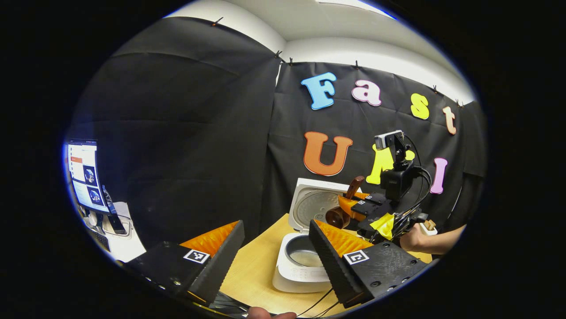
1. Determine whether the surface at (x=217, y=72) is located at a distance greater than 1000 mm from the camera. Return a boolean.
False
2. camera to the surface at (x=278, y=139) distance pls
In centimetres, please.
Around 97.0 cm
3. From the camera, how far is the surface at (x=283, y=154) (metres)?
Around 0.960 m
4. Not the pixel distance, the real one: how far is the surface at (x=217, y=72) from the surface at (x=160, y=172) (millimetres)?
Around 636 mm
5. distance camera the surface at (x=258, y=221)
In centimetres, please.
Around 101.7 cm
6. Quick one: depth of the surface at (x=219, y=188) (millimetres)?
Around 732 mm
